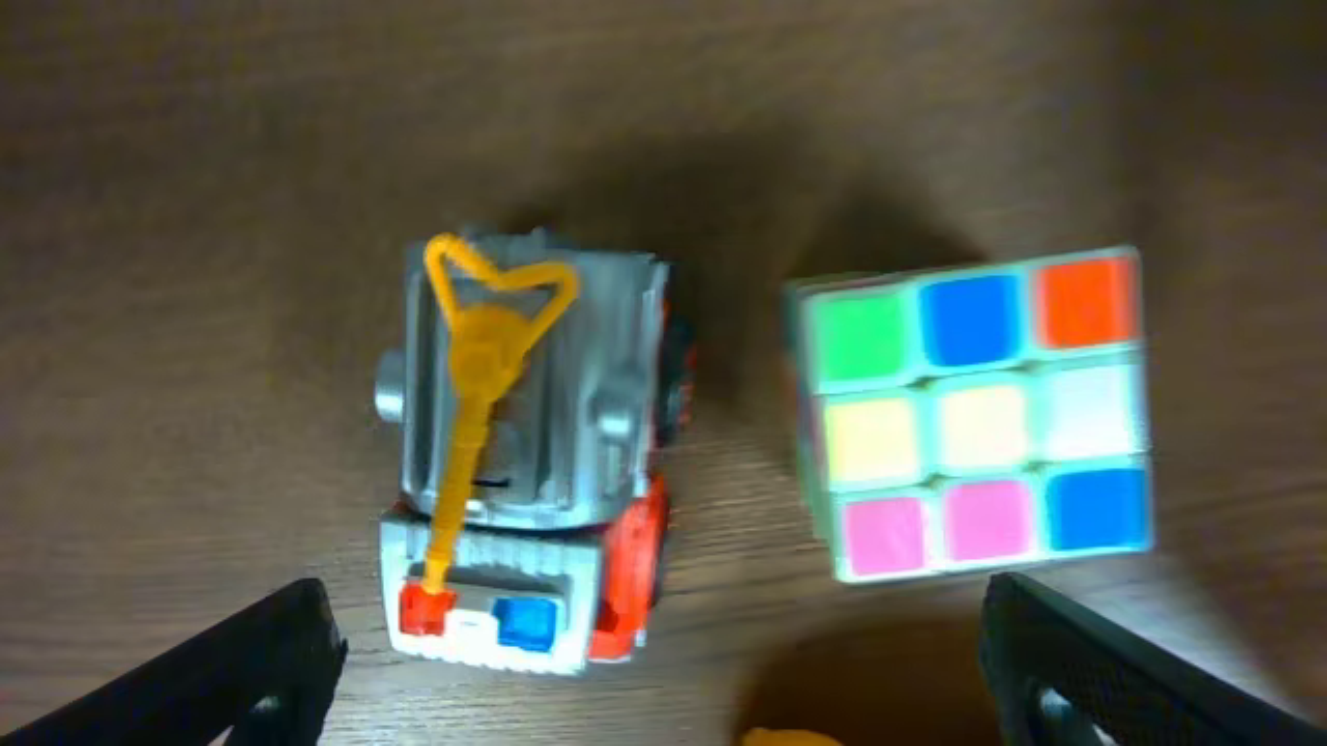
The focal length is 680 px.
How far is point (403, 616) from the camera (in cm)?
11.9
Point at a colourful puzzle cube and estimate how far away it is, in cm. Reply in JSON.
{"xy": [969, 365], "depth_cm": 11.8}
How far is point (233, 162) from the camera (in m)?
0.183
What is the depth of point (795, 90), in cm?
16.8
